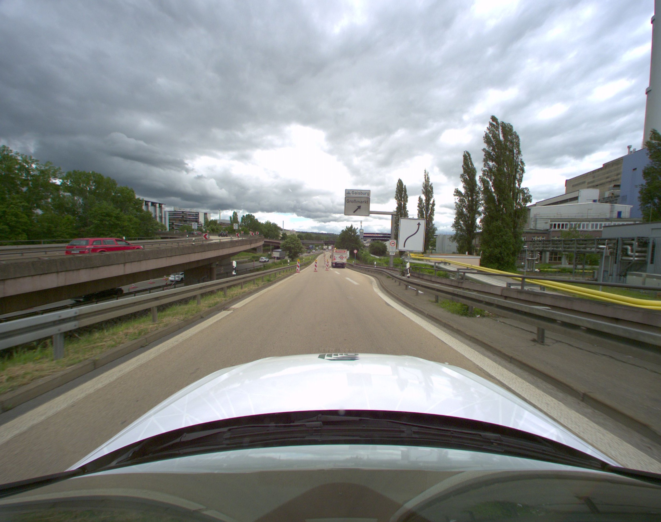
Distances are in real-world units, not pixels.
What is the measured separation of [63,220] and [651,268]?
100.0 meters

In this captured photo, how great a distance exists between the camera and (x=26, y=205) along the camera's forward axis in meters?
44.5

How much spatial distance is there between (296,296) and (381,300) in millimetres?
3476

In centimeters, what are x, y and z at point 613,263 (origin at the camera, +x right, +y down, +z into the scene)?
(4385, 56, 3894)

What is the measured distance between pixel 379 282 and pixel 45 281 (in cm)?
1642

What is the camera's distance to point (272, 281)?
15.9 metres

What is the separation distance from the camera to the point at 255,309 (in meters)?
7.64

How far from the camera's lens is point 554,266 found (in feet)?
209

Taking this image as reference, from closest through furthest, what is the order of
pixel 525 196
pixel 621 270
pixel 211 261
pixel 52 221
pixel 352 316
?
pixel 352 316 → pixel 211 261 → pixel 621 270 → pixel 52 221 → pixel 525 196

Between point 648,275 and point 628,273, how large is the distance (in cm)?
282

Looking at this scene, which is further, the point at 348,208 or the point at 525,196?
the point at 525,196

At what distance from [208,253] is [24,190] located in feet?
202

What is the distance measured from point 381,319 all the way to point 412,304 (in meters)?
1.93

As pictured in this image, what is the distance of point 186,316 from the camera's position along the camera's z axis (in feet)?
19.9

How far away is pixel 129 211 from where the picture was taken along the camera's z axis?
67.1m

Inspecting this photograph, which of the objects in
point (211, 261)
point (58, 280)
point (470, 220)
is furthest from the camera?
point (470, 220)

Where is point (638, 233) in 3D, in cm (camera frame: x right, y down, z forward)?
(4575, -385, 3731)

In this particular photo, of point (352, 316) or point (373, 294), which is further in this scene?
point (373, 294)

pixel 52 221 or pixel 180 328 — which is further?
pixel 52 221

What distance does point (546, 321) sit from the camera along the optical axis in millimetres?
3728

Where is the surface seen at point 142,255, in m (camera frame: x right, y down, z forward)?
(-11.35, -0.23, 14.56)

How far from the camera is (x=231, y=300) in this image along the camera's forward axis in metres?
8.79

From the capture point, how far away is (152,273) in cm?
2048
